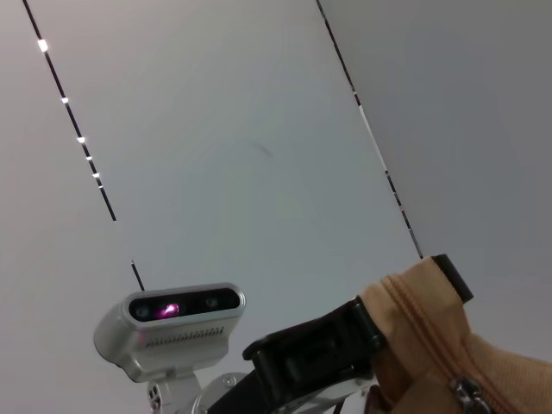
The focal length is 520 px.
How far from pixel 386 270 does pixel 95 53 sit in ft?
1.690

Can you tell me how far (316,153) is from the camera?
2.520ft

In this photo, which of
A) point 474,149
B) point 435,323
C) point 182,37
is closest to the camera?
point 435,323

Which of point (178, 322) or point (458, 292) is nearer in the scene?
point (458, 292)

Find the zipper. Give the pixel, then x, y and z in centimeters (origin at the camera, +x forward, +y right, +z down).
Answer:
(431, 333), at (17.6, 5.0, 4.2)

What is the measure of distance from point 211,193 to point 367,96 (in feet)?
0.885

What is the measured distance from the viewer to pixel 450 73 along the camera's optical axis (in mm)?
616

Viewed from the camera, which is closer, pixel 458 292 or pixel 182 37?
pixel 458 292

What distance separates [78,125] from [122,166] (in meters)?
0.080

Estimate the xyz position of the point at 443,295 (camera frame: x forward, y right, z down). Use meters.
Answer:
(0.181, 0.056, 0.030)

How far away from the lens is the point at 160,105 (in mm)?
733

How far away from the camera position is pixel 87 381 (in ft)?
2.297

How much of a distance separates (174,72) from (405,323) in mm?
634

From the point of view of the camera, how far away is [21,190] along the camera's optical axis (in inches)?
27.47

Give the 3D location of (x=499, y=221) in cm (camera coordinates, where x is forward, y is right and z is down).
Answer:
(63.1, 26.1, 1.5)

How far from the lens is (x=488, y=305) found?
69.0 cm

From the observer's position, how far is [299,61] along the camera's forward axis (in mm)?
771

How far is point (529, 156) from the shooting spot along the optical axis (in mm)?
565
